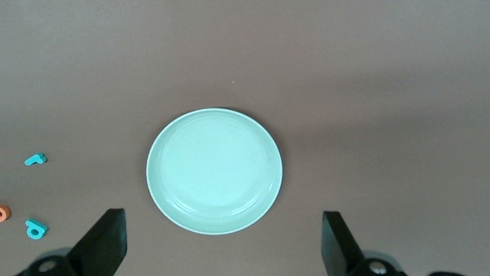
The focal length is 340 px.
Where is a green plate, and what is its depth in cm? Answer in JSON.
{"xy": [213, 170], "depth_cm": 50.9}
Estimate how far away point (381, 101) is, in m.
0.50
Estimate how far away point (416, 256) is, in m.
0.55
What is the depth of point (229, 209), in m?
0.52
